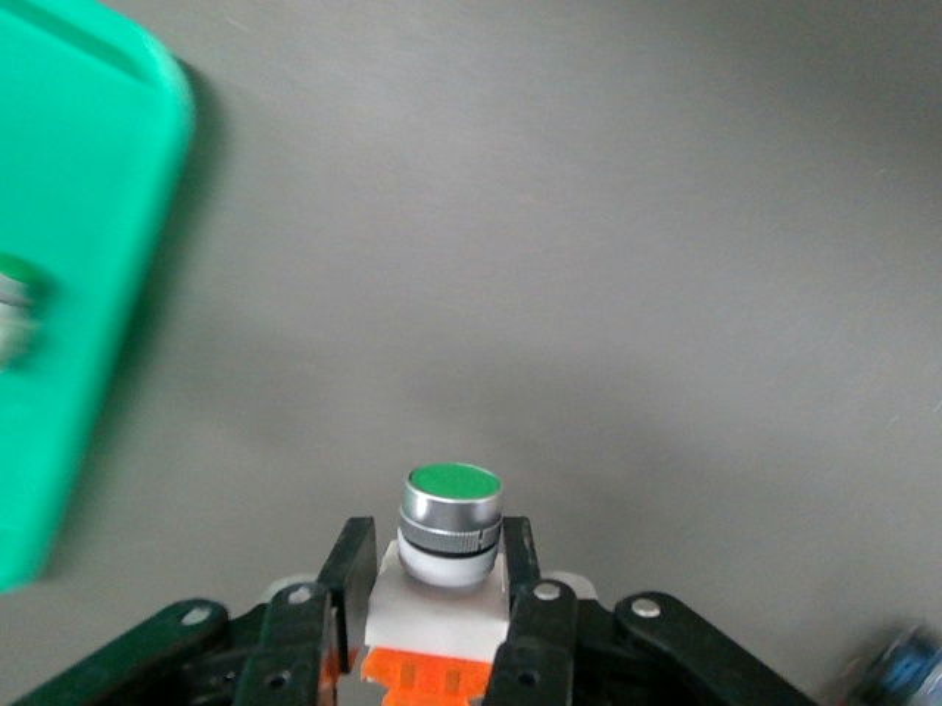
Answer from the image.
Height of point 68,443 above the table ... 2.5 centimetres.
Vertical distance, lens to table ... 30.4 centimetres.
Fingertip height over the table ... 15.8 centimetres.
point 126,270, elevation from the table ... 2.8 centimetres.
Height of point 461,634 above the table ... 17.7 centimetres.
